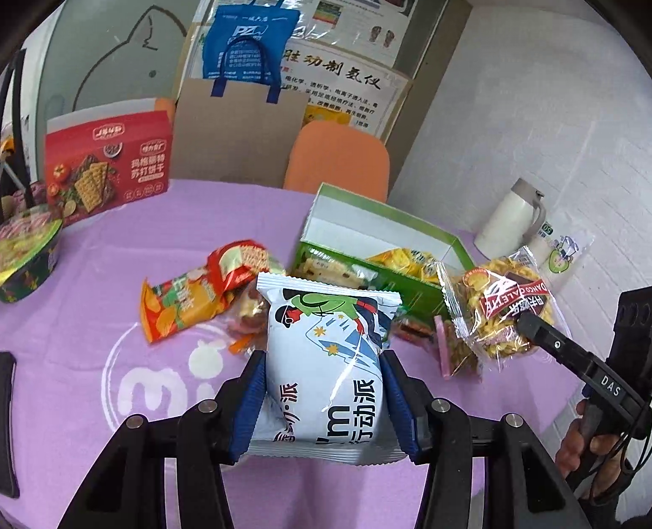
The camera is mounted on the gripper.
Pixel (488, 250) lies at roughly 25.1 inches from the camera.
From the camera's viewpoint, the farther of pixel (230, 104) and pixel (140, 217) is pixel (230, 104).
From the look of it, pixel (441, 396) is 9.3 inches from the camera.
